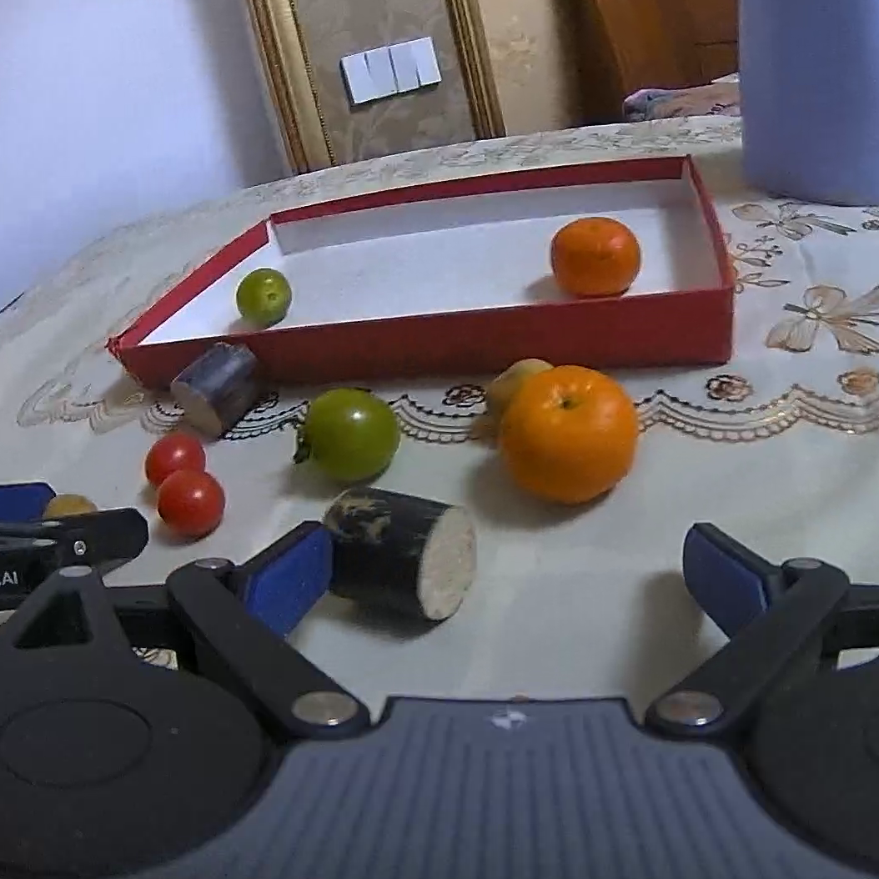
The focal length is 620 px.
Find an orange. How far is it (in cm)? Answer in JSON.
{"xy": [568, 431], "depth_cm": 18.2}
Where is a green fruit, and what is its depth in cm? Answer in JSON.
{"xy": [350, 431], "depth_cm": 21.2}
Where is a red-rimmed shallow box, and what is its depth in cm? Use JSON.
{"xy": [420, 280], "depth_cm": 36.6}
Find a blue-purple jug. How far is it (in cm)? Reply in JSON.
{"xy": [841, 100], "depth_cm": 33.7}
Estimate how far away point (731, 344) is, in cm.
24.0
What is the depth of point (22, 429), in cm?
32.2
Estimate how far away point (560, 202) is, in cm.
40.6
